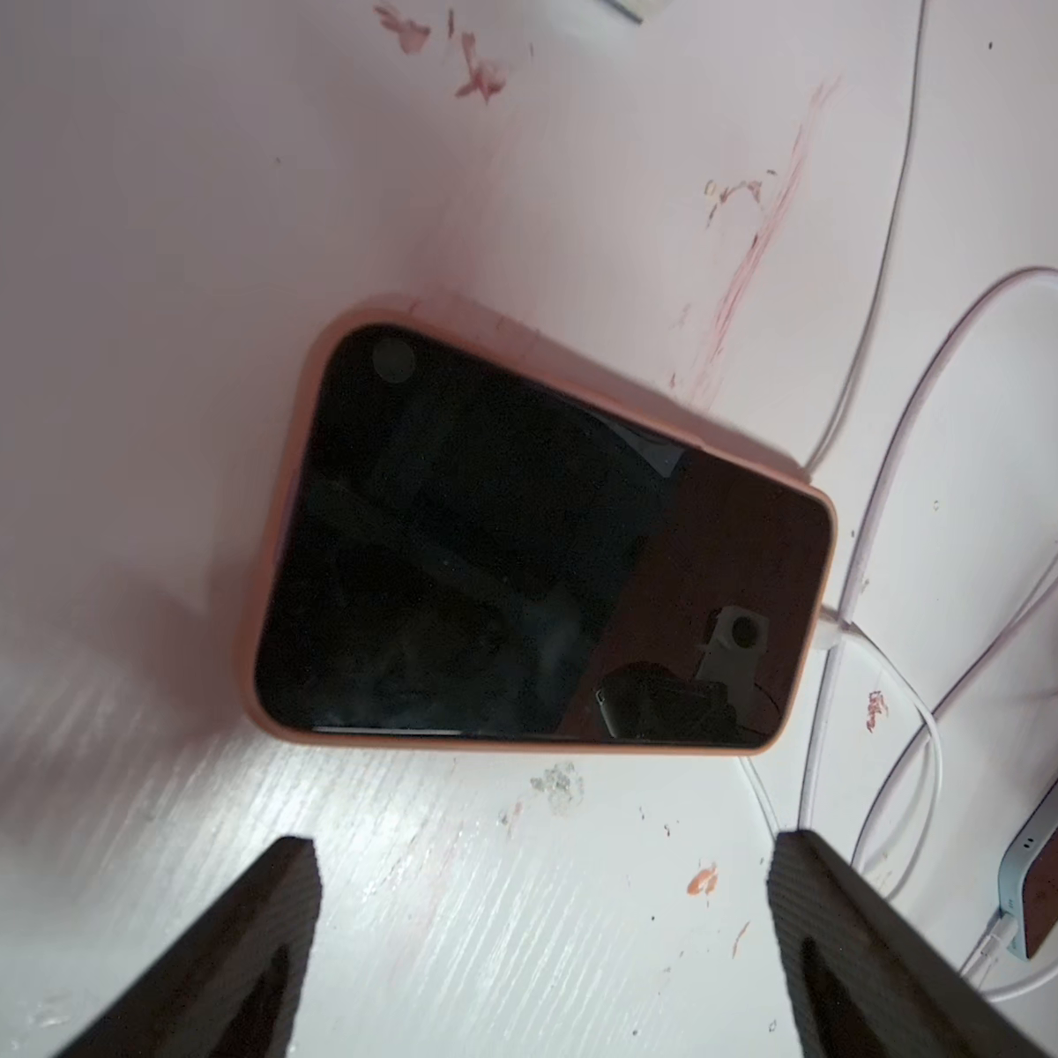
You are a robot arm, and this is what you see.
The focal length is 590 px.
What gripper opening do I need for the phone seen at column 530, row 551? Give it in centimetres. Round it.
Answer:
Around 8 centimetres
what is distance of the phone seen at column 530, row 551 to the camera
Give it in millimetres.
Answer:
Around 129 millimetres
